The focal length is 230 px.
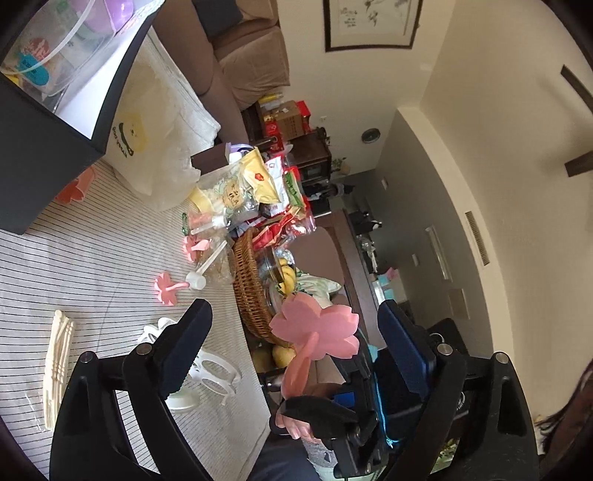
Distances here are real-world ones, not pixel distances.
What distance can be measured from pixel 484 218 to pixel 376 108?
1916mm

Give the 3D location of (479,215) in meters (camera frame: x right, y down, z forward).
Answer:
(2.193, -0.265, 2.048)

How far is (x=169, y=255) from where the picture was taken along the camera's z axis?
0.29 m

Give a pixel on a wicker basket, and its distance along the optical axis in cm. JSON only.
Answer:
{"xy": [248, 289], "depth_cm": 46.8}

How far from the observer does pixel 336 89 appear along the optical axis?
2.05 meters

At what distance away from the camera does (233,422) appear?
0.873 ft

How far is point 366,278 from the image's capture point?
6.799ft

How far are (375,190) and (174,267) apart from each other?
171.05 inches

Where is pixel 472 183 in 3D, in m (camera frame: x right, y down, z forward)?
(2.128, -0.654, 2.075)

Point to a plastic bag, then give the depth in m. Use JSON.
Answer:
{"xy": [148, 130], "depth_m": 0.235}

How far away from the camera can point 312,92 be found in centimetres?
202.6

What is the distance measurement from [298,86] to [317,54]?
412mm

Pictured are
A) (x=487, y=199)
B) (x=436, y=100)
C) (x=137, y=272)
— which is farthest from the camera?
(x=436, y=100)

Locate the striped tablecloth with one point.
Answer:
(93, 259)

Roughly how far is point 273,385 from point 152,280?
38.1cm

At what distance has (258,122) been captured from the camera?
61.62 inches

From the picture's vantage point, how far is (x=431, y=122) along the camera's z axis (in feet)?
7.80

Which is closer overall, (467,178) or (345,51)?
(345,51)

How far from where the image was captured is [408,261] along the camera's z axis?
3674 millimetres

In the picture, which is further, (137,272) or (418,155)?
(418,155)
